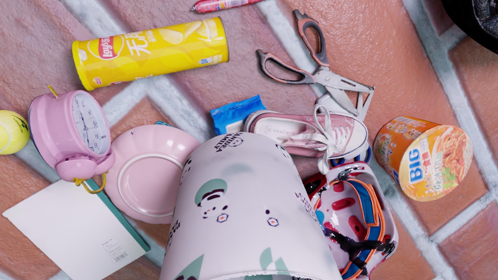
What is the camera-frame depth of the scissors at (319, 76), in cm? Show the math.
Opposite edges: (294, 14), (374, 88)
Physical span across the view ≈ 18.9 cm
Apparent span = √((374 - 294)² + (88 - 14)²) = 109 px
Focal length ≈ 360 px
Distance = focal length · physical span / apparent span = 360 · 18.9 / 109 = 62.4 cm
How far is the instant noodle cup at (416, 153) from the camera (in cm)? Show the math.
Opposite edges: (374, 155), (472, 155)
Physical span across the view ≈ 18.9 cm
Apparent span = 472 - 374 = 98 px
Distance = focal length · physical span / apparent span = 360 · 18.9 / 98 = 69.4 cm
